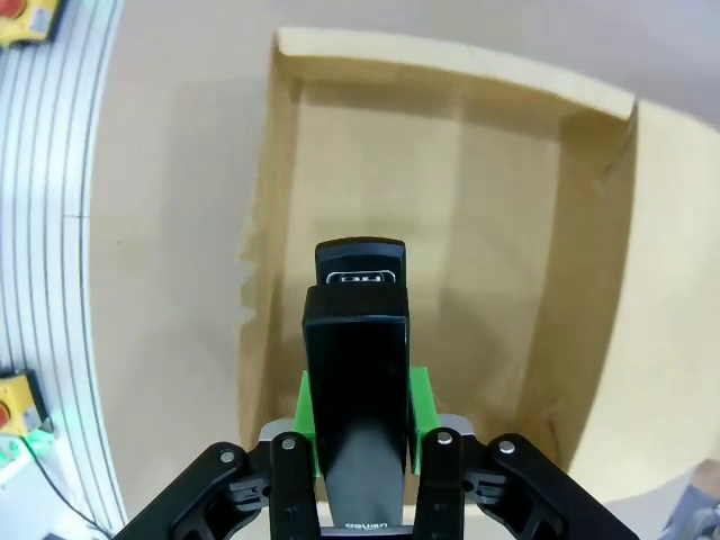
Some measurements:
the small black bar @ (356, 326) depth estimate (m)	0.100
direct distance the small black bar @ (356, 326)–point (459, 299) (m)	0.176
point (45, 234) vs point (483, 95) nearer	point (483, 95)
point (191, 204) depth (from camera) (m)	0.248
measured depth of point (459, 299) (m)	0.263
viewer distance to point (551, 48) (m)	0.233
estimated depth of point (614, 386) (m)	0.186
